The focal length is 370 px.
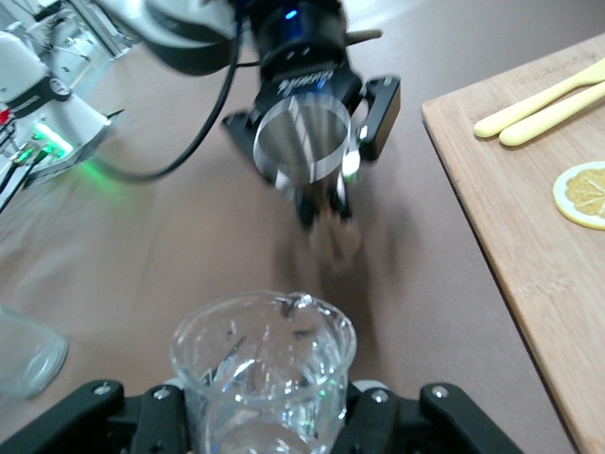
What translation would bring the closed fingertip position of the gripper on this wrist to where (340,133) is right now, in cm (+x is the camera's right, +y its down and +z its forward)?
(3.1, -11.2, 3.8)

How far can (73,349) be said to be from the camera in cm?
40.5

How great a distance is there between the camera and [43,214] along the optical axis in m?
0.690

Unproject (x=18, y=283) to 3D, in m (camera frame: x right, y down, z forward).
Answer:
(-0.439, 0.084, 0.555)

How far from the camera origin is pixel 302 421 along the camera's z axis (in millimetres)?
96

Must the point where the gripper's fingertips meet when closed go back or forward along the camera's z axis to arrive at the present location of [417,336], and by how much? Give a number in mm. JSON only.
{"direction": "forward", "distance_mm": 95}

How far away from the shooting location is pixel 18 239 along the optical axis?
0.661m

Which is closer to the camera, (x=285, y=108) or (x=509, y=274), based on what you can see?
(x=285, y=108)

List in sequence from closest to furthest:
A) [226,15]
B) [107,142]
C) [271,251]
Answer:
[226,15]
[271,251]
[107,142]

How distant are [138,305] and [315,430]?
370 mm

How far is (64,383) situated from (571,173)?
1.637ft

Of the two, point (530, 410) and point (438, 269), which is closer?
point (530, 410)

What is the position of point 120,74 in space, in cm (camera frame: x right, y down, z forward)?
(-58.5, -49.0, 115.1)

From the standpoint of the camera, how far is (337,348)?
143 millimetres

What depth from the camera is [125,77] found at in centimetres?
110.8

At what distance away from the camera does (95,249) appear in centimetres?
52.5

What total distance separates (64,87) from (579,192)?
0.921m

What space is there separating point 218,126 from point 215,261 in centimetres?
29.7

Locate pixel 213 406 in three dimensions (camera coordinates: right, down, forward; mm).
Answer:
(-27, 52, 106)

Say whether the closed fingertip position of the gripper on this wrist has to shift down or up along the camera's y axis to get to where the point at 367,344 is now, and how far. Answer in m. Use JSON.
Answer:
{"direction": "down", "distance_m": 0.026}

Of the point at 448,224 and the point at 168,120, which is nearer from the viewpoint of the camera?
the point at 448,224

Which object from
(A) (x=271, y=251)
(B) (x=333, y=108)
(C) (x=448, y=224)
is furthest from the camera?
(A) (x=271, y=251)

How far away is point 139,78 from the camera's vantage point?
102.4cm

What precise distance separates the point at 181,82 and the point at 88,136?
9.45 inches

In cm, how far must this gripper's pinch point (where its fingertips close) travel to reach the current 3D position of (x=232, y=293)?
20.4

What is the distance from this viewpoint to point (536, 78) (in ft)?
1.120

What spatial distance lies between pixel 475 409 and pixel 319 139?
0.153m
